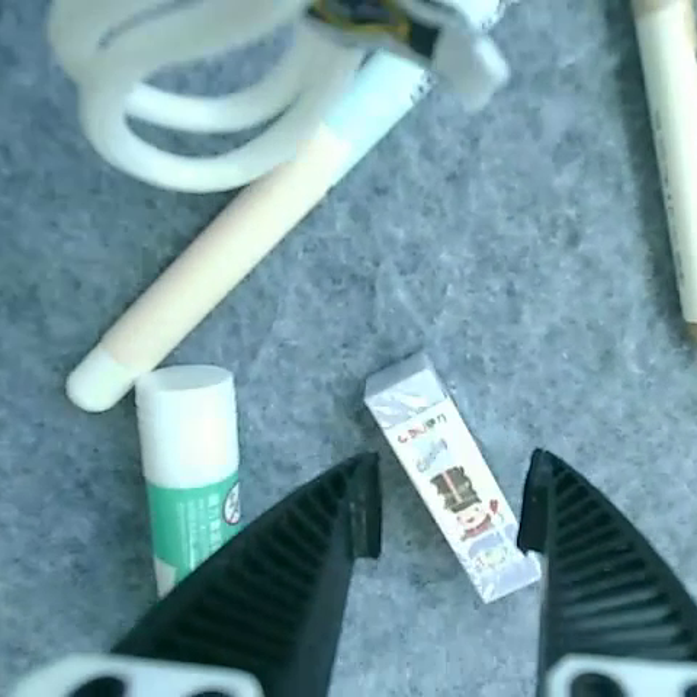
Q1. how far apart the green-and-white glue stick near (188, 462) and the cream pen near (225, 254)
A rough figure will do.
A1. Just about 4 centimeters.

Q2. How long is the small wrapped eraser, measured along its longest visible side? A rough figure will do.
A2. Roughly 6 centimeters.

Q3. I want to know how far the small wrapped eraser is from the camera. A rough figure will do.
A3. 15 centimeters.

